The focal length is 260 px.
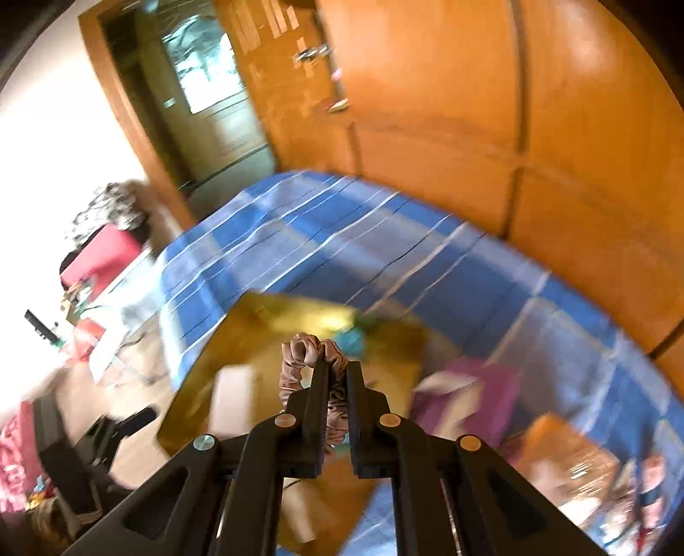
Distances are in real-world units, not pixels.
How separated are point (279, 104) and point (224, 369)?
1558 millimetres

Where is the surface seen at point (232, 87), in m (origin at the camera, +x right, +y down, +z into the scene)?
(-1.365, -2.772, 2.419)

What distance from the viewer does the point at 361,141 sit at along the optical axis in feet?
1.740

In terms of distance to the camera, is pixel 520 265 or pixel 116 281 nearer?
pixel 520 265

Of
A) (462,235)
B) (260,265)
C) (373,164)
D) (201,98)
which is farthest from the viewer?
(201,98)

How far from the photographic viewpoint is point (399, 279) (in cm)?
39.1

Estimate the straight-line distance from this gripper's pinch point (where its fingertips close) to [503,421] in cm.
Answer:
11.6

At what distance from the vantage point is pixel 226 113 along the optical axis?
8.258 ft

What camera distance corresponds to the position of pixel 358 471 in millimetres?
65

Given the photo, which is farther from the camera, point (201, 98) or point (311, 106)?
point (201, 98)

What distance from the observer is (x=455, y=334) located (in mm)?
314

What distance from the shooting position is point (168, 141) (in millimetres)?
2266

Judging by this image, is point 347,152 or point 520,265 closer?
point 520,265

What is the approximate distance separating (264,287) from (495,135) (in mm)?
463

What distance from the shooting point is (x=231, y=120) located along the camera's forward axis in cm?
262.5

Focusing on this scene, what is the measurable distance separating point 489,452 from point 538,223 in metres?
0.408

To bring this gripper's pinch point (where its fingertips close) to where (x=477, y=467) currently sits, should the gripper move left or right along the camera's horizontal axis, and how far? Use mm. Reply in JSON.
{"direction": "right", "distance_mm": 38}

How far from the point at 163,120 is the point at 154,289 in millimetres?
2402

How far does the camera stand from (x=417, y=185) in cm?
49.6

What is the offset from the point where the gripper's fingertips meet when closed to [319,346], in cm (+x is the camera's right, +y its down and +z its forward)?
(-1.0, -1.3, 0.1)

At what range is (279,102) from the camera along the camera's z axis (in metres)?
1.210

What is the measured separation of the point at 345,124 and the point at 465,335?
0.534m

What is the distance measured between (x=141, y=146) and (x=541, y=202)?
1.836 metres

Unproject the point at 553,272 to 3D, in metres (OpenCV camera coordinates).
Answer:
(0.365, -0.045, 0.329)

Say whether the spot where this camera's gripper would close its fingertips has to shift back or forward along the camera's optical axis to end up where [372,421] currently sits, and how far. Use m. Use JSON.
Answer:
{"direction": "back", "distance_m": 0.047}

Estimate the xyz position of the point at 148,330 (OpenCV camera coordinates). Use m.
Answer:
(-1.112, 0.190, 1.262)

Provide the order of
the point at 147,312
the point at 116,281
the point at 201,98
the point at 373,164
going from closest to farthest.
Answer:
the point at 373,164
the point at 116,281
the point at 147,312
the point at 201,98
